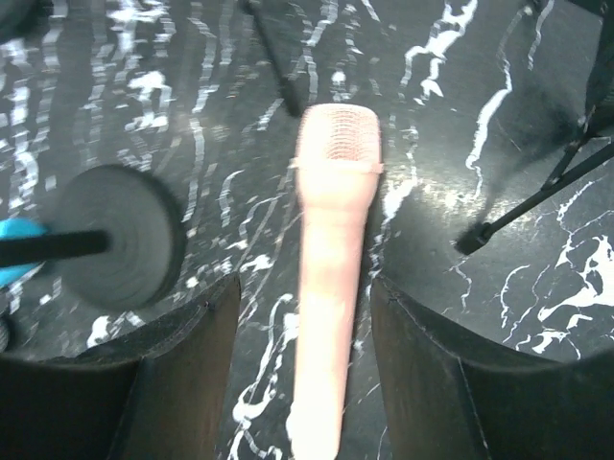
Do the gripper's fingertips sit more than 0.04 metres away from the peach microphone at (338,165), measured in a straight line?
Yes
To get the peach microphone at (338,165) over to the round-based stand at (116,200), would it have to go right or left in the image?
Left
